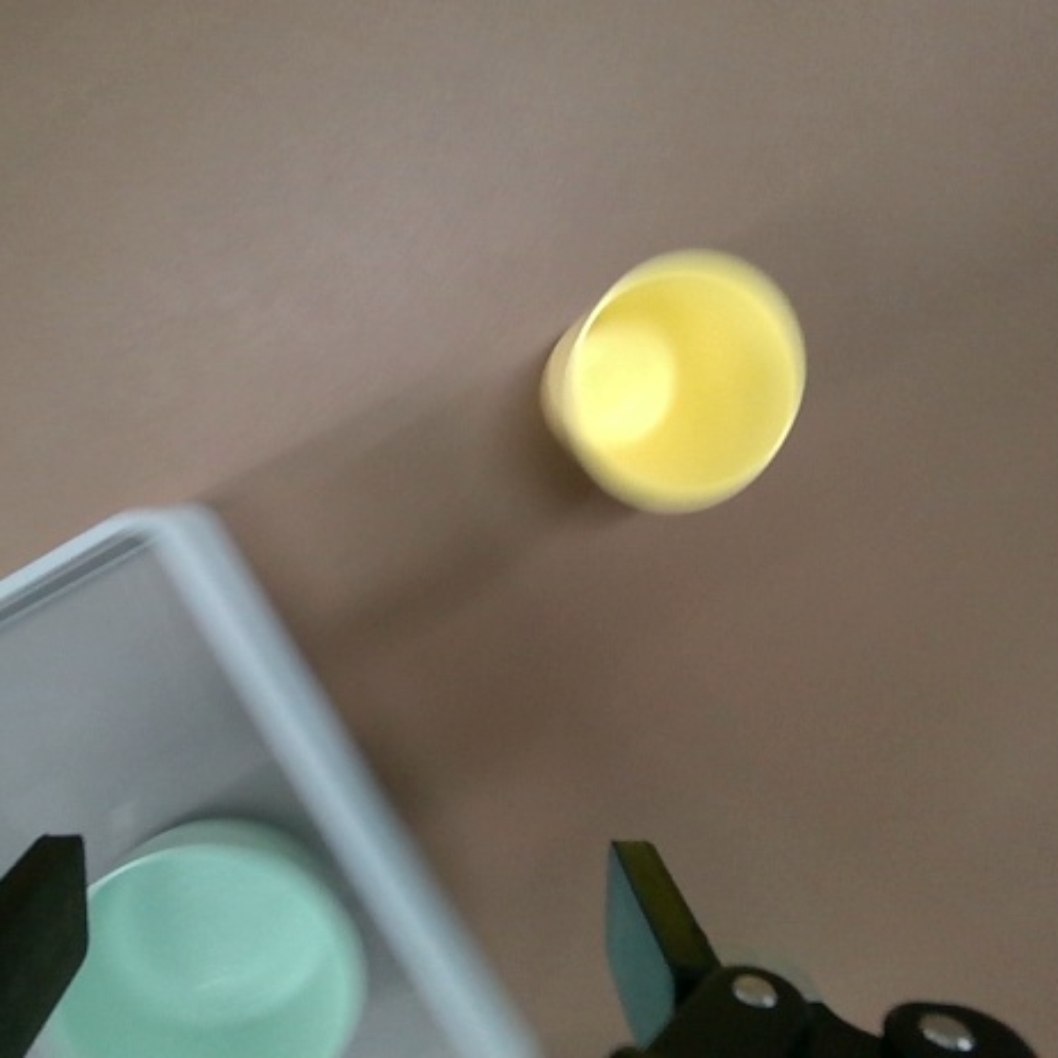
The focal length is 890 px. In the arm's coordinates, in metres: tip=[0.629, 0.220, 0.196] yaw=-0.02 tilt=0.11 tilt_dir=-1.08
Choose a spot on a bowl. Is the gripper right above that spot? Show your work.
Bowl: pixel (206, 967)
Spot straight below the gripper: (354, 581)
Gap right in the image ~ -0.070 m
Gap up in the image ~ -0.170 m
Image right, in the arm's axes = (cos(yaw), sin(yaw)) = (cos(-0.02), sin(-0.02)) = (1.000, -0.020)
Image up, in the arm's axes = (-sin(yaw), cos(yaw)) = (0.020, 1.000)
Move = gap right * image right + gap up * image up = -0.070 * (1.000, -0.020) + (-0.170) * (0.020, 1.000) = (-0.073, -0.169) m
New position = tip + move = (0.629, 0.220) + (-0.073, -0.169) = (0.556, 0.051) m
Distance to move = sqrt((-0.073)**2 + (-0.169)**2) = 0.184 m
Lined up (within 0.02 m)? 0.184 >= 0.02, so no
